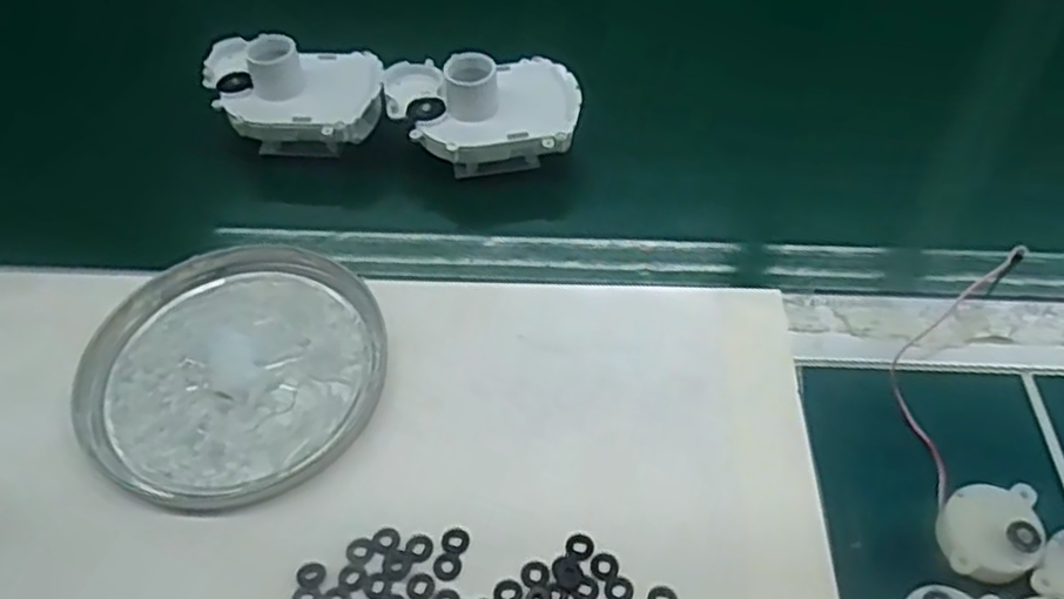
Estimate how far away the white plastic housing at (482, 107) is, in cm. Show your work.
Edges: (387, 115), (581, 90)
Real size ≈ 10.7 cm
Size in pixels = sqrt((581 - 387)^2 + (115 - 90)^2) = 196 px
Focal length ≈ 820 px
Distance from the camera = focal length * real size / size in pixels = 820 * 10.7 / 196 = 44.8 cm
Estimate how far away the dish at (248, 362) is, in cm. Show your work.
Edges: (72, 383), (385, 381)
Real size ≈ 13.9 cm
Size in pixels = sqrt((385 - 72)^2 + (383 - 381)^2) = 313 px
Distance from the camera = focal length * real size / size in pixels = 820 * 13.9 / 313 = 36.4 cm
